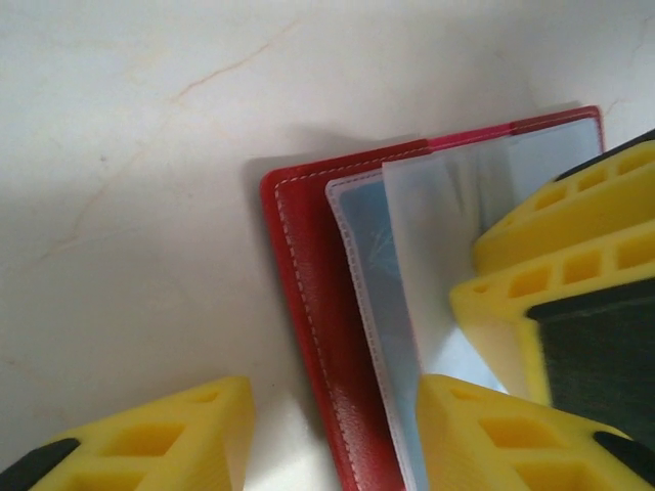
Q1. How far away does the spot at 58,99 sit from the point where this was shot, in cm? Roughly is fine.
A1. 8

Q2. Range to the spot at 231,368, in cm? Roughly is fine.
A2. 10

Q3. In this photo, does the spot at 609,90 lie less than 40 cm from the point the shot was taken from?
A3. yep

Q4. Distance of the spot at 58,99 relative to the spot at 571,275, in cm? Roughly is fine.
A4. 11

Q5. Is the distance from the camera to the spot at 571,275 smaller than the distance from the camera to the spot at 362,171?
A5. yep

